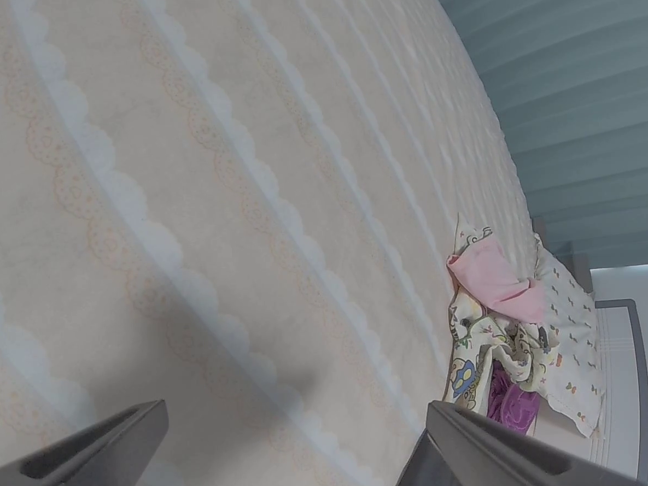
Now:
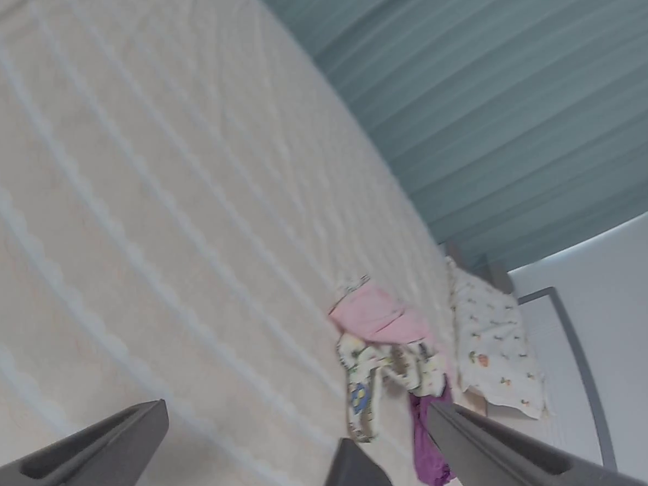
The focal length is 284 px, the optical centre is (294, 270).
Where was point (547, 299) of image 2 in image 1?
[625, 311]
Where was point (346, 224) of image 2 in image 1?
[467, 161]
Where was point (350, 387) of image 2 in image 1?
[455, 364]
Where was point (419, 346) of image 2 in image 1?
[538, 331]
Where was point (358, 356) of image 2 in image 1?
[472, 325]
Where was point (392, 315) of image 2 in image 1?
[521, 284]
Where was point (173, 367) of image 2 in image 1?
[255, 298]
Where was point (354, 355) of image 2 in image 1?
[466, 322]
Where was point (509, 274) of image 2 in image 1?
[591, 272]
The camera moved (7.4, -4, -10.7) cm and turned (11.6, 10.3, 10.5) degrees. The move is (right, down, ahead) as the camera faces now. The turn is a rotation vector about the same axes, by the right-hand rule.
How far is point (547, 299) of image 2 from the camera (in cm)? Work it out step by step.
In image 1: (625, 311)
Lens distortion: too large to triangulate
Depth by eye ~ 109.2 cm
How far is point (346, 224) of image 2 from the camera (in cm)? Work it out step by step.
In image 1: (467, 161)
Lens distortion: too large to triangulate
Depth by eye ~ 62.7 cm
